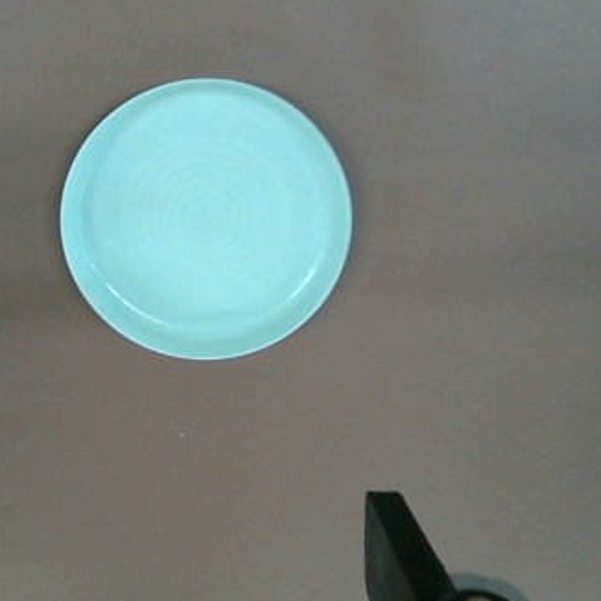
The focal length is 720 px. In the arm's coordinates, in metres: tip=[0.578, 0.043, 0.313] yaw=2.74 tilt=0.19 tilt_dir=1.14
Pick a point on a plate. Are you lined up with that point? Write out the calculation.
Plate: pixel (207, 207)
Where the gripper would land: (188, 203)
Offset right in the picture ≈ 0.012 m
Offset up in the picture ≈ -0.003 m
Picture right, in the arm's axes = (cos(yaw), sin(yaw)) = (cos(2.74), sin(2.74)) = (-0.920, 0.391)
Picture up, in the arm's axes = (-sin(yaw), cos(yaw)) = (-0.391, -0.920)
Move = offset right × picture right + offset up × picture up = 0.012 × (-0.920, 0.391) + (-0.003) × (-0.391, -0.920) = (-0.010, 0.007) m
Target = tip + move = (0.578, 0.043) + (-0.010, 0.007) = (0.568, 0.050) m
Distance to move = √((-0.010)² + 0.007²) = 0.012 m
Lined up (within 0.02 m)? 0.012 < 0.02, so yes
